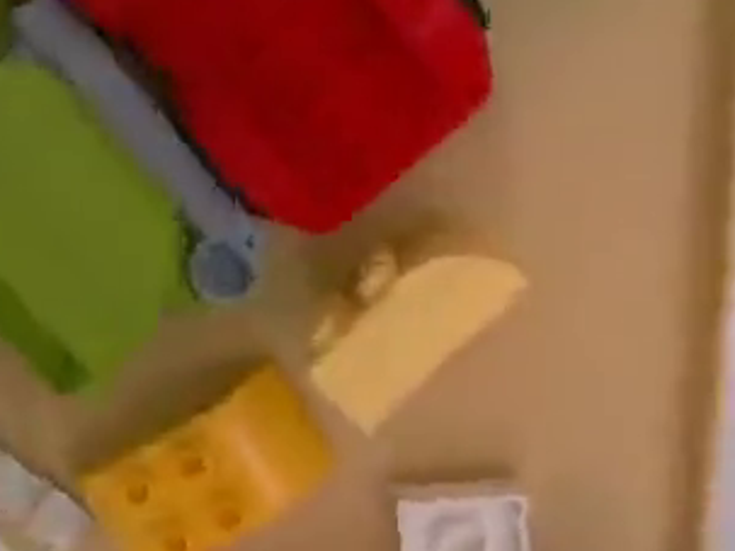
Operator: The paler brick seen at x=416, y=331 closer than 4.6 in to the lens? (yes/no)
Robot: No.
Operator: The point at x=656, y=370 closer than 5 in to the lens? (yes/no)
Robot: No.
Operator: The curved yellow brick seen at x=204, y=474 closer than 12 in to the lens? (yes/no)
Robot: Yes.
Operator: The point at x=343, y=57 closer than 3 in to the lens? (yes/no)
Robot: No.
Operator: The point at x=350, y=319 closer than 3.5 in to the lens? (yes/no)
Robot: No.
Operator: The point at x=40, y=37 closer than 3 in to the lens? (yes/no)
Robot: No.
